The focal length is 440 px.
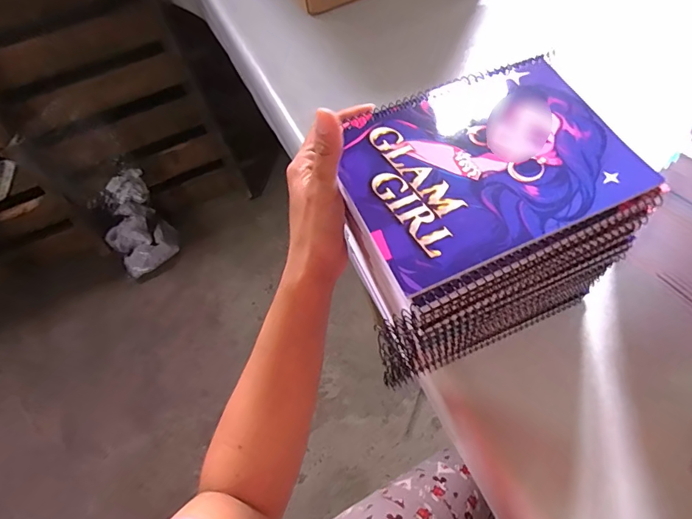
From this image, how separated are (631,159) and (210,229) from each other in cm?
134.1

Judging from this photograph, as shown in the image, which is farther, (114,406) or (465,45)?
(114,406)

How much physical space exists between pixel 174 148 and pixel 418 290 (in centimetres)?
132.5

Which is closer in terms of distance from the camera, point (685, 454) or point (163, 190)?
point (685, 454)

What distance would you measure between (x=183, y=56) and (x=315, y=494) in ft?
3.861

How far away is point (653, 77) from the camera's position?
1.989 ft

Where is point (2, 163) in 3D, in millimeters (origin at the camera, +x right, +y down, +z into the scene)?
(-891, -250, 1233)

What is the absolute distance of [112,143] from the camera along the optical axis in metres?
1.325

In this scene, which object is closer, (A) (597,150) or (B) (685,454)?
(A) (597,150)

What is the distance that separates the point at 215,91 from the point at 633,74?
1.091 meters

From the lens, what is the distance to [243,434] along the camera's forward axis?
0.337 meters

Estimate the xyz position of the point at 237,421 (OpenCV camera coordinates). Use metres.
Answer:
(-0.081, 0.123, 0.342)

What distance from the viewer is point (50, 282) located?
1.382 meters

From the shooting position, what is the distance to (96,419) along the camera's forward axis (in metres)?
1.244

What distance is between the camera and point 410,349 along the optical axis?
397mm

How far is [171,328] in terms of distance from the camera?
1.351 meters

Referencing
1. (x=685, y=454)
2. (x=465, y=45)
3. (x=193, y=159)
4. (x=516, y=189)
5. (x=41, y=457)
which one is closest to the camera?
(x=516, y=189)

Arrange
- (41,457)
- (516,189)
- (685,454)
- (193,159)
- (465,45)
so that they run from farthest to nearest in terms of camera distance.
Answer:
1. (193,159)
2. (41,457)
3. (465,45)
4. (685,454)
5. (516,189)

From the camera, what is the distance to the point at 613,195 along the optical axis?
27.9 cm

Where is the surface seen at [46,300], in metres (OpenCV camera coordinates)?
(-0.868, 0.119, 1.367)

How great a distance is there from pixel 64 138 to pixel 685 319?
1.425 m

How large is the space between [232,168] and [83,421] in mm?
840

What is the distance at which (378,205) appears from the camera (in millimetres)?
293
